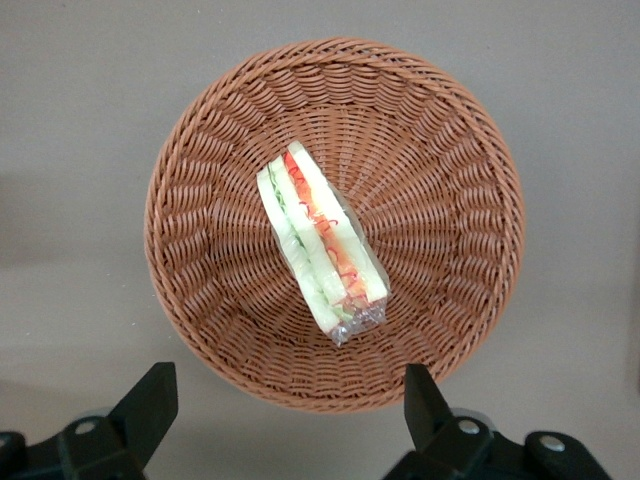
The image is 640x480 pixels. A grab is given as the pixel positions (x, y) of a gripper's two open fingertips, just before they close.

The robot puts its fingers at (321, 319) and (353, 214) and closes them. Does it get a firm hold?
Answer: No

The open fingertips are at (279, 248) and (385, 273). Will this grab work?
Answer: No

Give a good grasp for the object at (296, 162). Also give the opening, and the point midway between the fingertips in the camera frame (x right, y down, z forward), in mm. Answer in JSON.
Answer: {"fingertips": [[275, 285], [382, 224]], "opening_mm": 81, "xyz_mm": [4, 7, 257]}

